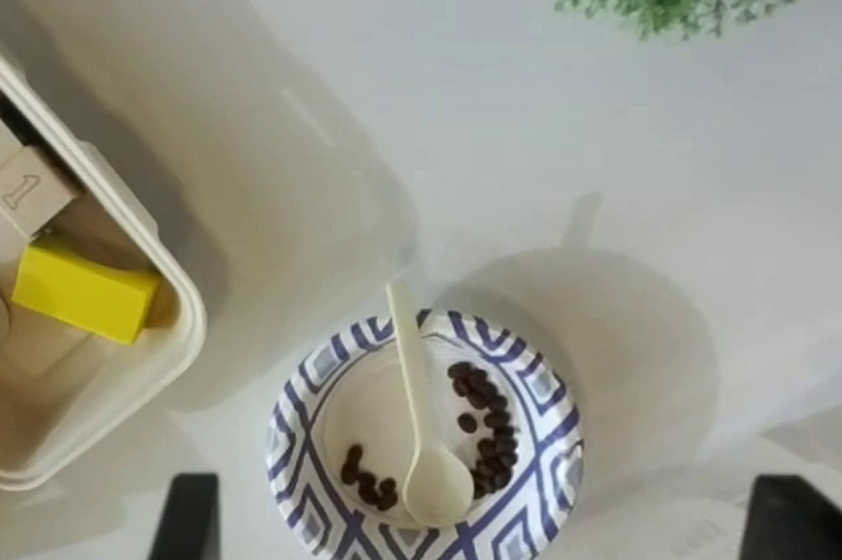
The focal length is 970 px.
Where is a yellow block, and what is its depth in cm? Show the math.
Pixel: (94, 296)
Endpoints: (20, 266), (148, 312)
Size in pixels = √((148 − 20)² + (312 − 266)²) = 136 px
Actual size ≈ 6.3 cm
Depth = focal length × actual size ÷ size in pixels = 970 × 6.3 ÷ 136 = 44.9 cm
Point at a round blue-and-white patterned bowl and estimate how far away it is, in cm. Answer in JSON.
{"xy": [396, 558], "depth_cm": 50.2}
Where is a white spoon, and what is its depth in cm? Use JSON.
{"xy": [437, 495], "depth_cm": 50.0}
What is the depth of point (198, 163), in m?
0.46
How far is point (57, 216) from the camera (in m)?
0.46
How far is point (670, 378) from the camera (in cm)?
47.4
